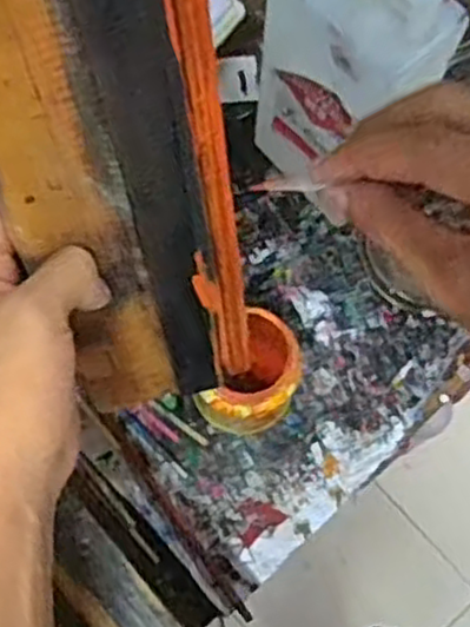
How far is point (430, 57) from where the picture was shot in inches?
17.86

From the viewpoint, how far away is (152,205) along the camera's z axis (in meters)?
0.354

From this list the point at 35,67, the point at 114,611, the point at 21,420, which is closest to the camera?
the point at 35,67

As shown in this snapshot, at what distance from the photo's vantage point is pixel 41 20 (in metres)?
0.274

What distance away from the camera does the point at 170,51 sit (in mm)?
294

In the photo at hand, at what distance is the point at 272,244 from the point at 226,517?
0.646 ft

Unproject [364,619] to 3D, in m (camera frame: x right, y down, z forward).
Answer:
(0.206, 0.489, 1.346)

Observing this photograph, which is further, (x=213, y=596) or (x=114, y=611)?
(x=213, y=596)

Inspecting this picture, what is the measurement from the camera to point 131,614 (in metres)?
0.412

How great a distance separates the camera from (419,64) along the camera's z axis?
1.481 ft

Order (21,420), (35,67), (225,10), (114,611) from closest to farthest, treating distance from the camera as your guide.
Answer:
(35,67)
(21,420)
(114,611)
(225,10)

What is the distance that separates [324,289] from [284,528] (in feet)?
0.559

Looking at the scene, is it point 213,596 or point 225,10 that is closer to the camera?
point 213,596

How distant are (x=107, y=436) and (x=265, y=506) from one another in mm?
117

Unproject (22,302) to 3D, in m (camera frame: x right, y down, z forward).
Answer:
(-0.081, -0.004, 0.324)

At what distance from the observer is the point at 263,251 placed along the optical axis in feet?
2.038

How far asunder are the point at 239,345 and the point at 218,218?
0.345 feet

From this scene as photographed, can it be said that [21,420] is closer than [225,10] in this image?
Yes

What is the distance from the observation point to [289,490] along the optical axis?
573mm

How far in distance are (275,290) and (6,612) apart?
0.349 meters

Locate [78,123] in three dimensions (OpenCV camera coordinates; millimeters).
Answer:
(-57, -68, 312)

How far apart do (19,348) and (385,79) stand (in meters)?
0.252

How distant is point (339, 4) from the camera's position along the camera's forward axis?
452mm
